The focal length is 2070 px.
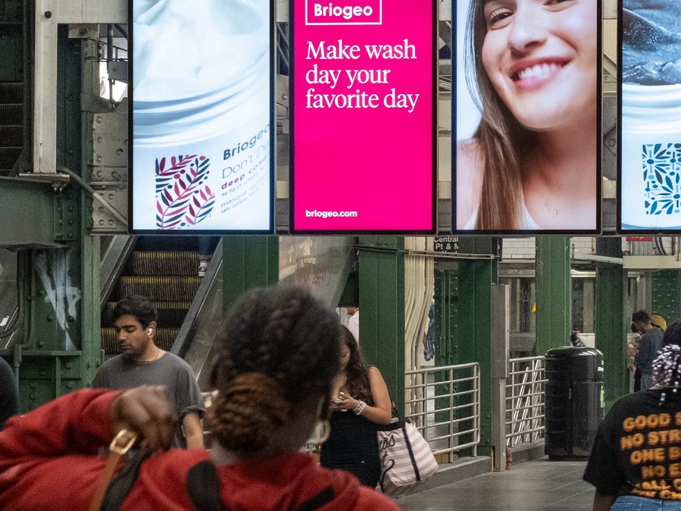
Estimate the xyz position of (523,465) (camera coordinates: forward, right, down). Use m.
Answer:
(24.53, 2.18, 2.51)

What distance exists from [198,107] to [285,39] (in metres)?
1.00

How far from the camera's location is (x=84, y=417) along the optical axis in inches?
117

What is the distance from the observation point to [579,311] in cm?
4674

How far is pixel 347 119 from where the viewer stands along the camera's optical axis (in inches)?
523

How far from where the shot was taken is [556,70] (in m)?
13.0

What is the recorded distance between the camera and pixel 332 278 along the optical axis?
20181 mm

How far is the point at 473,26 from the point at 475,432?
11.1 m

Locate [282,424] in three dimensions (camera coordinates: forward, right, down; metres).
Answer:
(2.77, -0.08, 0.23)

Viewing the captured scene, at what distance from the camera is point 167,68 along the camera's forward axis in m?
13.4

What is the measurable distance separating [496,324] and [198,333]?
5472mm

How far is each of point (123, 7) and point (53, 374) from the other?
2346 millimetres

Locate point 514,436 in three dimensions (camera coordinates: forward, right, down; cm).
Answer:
(2505, 212, 220)

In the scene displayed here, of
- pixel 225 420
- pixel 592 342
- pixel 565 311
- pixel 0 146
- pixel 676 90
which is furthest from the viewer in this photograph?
pixel 592 342

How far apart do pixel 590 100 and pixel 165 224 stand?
9.26ft

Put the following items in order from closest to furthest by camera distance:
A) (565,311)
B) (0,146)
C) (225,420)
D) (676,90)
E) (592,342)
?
(225,420) < (676,90) < (0,146) < (565,311) < (592,342)

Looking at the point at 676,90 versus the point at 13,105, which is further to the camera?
the point at 13,105

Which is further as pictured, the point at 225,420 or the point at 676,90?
the point at 676,90

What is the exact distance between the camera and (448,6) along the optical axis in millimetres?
13226

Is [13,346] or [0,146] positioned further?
[0,146]

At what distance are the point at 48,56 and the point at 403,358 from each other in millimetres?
7941

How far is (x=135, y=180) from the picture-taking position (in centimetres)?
1347

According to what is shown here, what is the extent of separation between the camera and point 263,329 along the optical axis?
280cm
